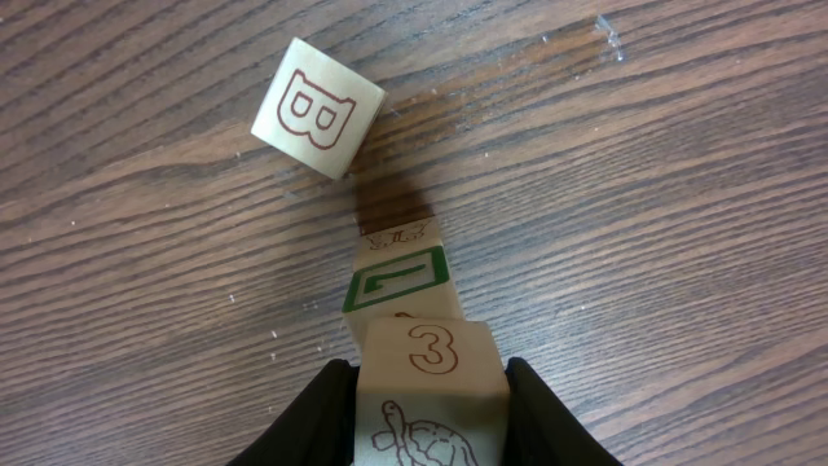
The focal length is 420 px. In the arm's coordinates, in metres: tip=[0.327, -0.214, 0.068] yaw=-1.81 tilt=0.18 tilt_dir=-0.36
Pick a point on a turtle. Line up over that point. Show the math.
Turtle: at (430, 445)
Where the gripper would land: (411, 382)
Gap right in the image ~ 0.003 m
Gap up in the image ~ -0.003 m
Image right, in the arm's axes = (cos(yaw), sin(yaw)) = (cos(-1.81), sin(-1.81)) = (-0.237, -0.972)
Image up, in the arm's axes = (-sin(yaw), cos(yaw)) = (0.972, -0.237)
Move = gap right * image right + gap up * image up = 0.003 * (-0.237, -0.972) + (-0.003) * (0.972, -0.237) = (-0.004, -0.002) m
New position = tip + move = (0.327, -0.214) + (-0.004, -0.002) = (0.323, -0.216) m
Distance to move = sqrt((-0.004)**2 + (-0.002)**2) = 0.004 m
Lined up already (within 0.02 m)? 0.004 < 0.02, so yes
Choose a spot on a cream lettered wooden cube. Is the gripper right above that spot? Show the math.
Cream lettered wooden cube: at (324, 101)
Where the gripper would land: (411, 382)
Gap right in the image ~ -0.025 m
Gap up in the image ~ 0.062 m
Image right, in the arm's axes = (cos(yaw), sin(yaw)) = (cos(-1.81), sin(-1.81)) = (-0.237, -0.972)
Image up, in the arm's axes = (-sin(yaw), cos(yaw)) = (0.972, -0.237)
Move = gap right * image right + gap up * image up = -0.025 * (-0.237, -0.972) + 0.062 * (0.972, -0.237) = (0.066, 0.010) m
New position = tip + move = (0.327, -0.214) + (0.066, 0.010) = (0.393, -0.204) m
Distance to move = sqrt(0.066**2 + 0.010**2) = 0.067 m
Lined up (within 0.02 m)? 0.067 >= 0.02, so no
